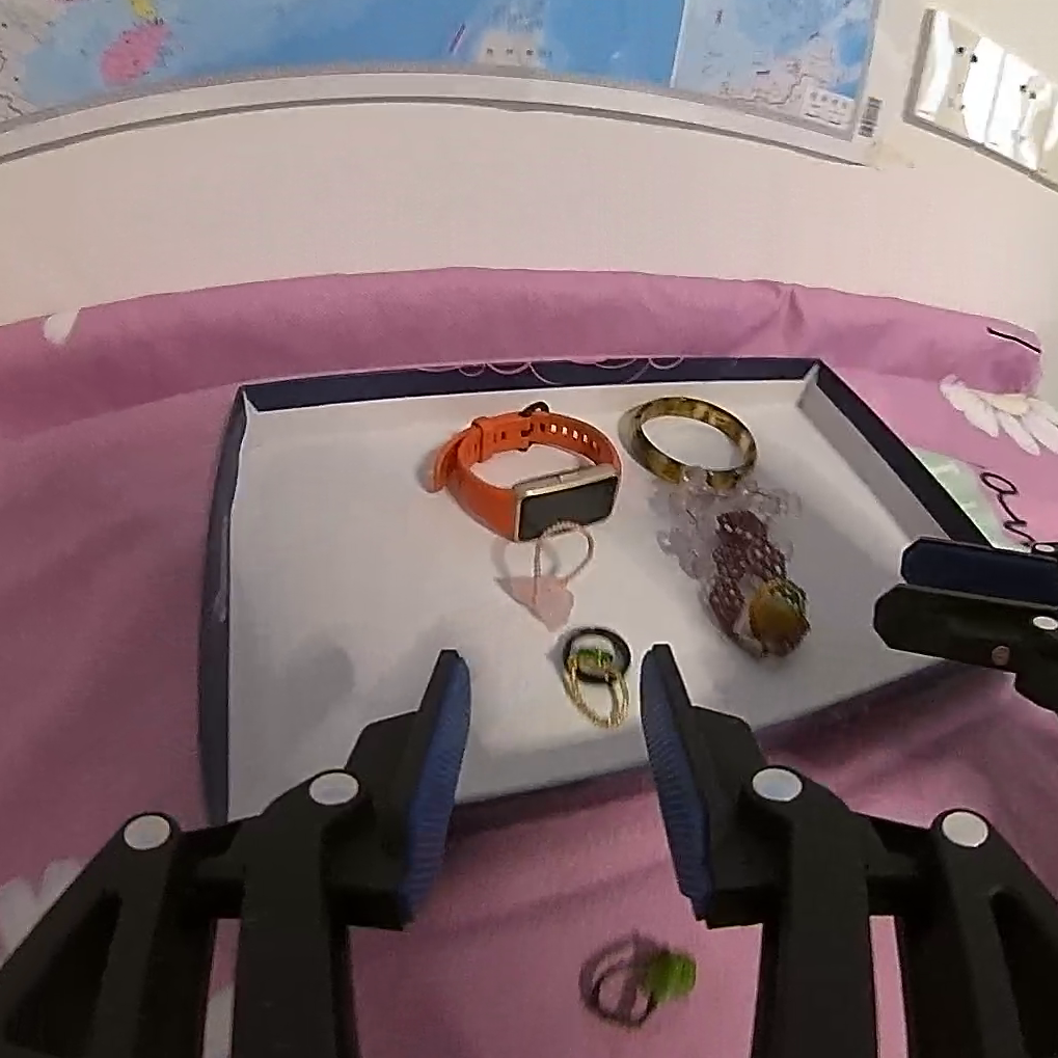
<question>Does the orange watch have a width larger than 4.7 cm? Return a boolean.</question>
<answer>true</answer>
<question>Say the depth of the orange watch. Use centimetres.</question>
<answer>22.6 cm</answer>
